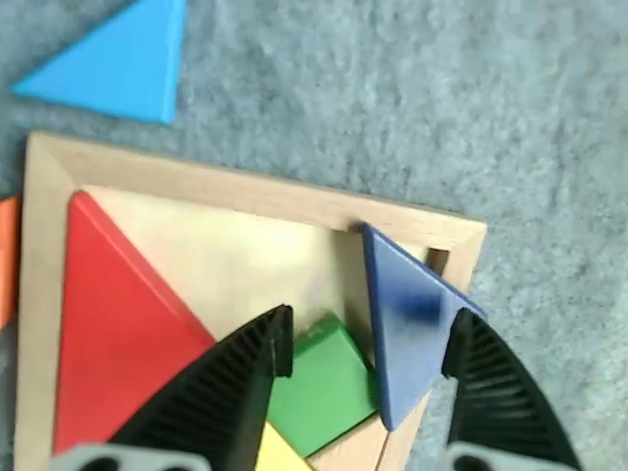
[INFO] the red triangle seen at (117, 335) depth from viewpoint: 11.9 cm
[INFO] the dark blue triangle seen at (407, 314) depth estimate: 12.4 cm
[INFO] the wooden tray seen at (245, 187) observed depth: 11.4 cm
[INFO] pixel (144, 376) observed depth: 12.4 cm
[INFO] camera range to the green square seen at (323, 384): 13.6 cm
